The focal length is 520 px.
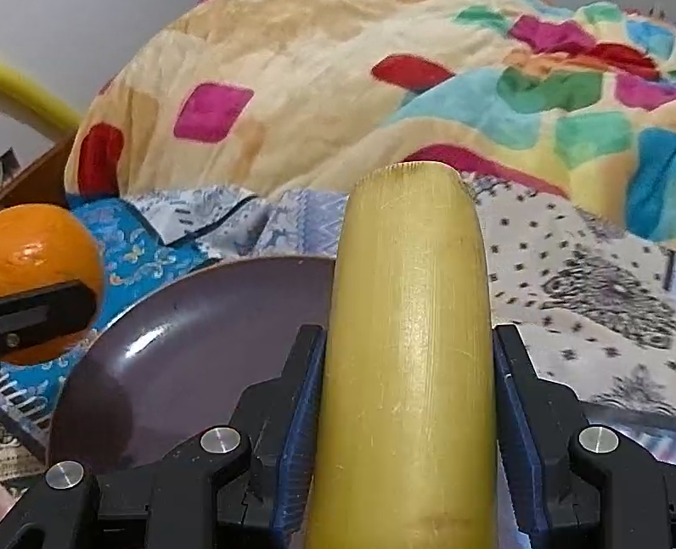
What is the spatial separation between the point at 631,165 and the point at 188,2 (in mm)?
1722

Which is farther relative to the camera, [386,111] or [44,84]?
[44,84]

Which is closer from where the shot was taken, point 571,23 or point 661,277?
point 661,277

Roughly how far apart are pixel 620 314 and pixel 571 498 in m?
0.224

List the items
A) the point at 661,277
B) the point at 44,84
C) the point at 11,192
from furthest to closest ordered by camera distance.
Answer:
1. the point at 44,84
2. the point at 11,192
3. the point at 661,277

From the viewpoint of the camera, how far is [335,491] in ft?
0.272

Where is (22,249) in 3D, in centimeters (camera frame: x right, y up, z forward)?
(-11.3, 0.5, 16.3)

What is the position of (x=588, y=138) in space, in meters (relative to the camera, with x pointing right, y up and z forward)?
(0.232, 0.124, 0.438)

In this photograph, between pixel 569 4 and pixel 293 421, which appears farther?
pixel 569 4

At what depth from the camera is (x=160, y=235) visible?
0.431 meters

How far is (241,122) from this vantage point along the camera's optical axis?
0.537 meters

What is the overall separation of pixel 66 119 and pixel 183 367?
1339mm

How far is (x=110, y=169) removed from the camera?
0.663m

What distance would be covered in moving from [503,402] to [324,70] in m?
0.537

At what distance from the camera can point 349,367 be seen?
9.8cm

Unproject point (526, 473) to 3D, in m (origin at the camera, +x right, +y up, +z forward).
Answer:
(0.028, -0.031, 0.074)

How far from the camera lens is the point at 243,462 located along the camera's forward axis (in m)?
0.077

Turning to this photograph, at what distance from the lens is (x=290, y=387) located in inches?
3.73

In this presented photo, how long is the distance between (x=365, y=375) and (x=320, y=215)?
34.1 centimetres

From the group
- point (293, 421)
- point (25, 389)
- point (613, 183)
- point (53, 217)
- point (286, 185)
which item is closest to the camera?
point (293, 421)

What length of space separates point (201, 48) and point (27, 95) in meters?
0.823

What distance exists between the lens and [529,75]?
0.578 meters

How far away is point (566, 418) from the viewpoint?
3.18 inches
